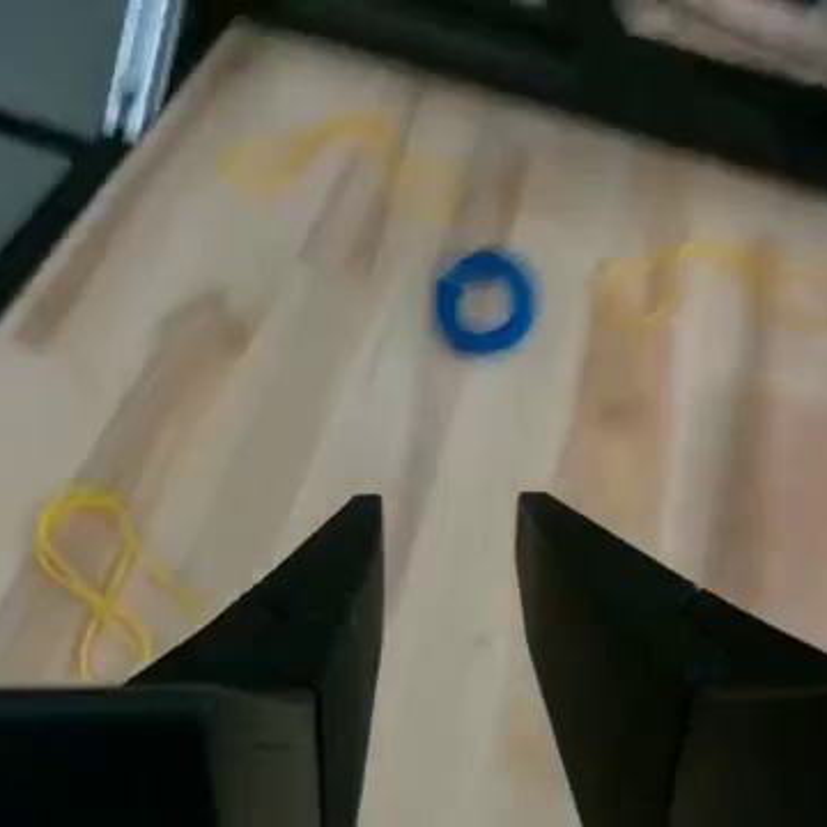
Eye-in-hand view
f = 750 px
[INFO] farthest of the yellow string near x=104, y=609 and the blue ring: The blue ring
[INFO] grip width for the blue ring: 44 millimeters
